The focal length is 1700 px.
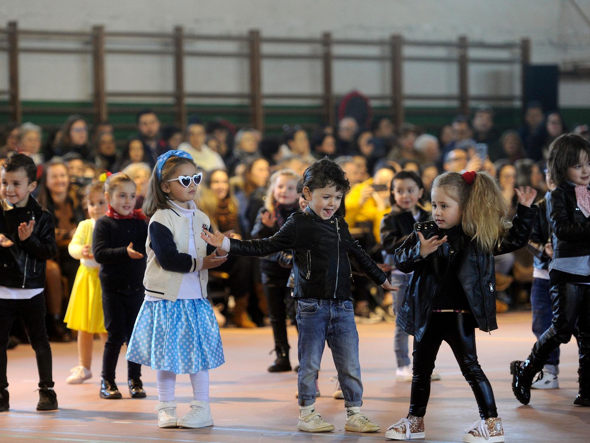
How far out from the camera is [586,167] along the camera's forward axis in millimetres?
8912

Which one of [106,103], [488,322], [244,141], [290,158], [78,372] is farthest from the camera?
[106,103]

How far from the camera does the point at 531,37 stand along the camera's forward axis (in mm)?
29219

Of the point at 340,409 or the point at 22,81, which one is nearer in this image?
the point at 340,409

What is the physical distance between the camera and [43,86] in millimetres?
23830

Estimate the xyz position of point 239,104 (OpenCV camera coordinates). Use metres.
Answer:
(-0.86, -1.81, 26.31)

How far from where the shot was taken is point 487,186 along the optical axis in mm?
7484

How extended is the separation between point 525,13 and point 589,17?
328 cm

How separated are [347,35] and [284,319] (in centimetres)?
1640

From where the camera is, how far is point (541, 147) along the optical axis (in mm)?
24874

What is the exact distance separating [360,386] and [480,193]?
1157mm

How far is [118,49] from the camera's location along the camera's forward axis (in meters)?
24.6

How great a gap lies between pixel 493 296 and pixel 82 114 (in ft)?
56.7

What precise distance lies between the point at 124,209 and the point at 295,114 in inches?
671

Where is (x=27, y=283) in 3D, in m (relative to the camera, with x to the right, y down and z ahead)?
(-1.43, 0.33, 9.11)

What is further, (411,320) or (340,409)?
(340,409)

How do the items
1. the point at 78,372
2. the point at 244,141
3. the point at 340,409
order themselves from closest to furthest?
the point at 340,409 < the point at 78,372 < the point at 244,141

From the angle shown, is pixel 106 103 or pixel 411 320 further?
pixel 106 103

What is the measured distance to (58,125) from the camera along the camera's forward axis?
24.0 meters

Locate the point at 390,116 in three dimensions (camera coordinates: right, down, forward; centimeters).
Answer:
(156, -172, 2785)

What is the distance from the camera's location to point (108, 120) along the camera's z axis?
24.5 meters

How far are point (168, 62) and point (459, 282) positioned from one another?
18.5 metres

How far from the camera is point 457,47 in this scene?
2850 centimetres
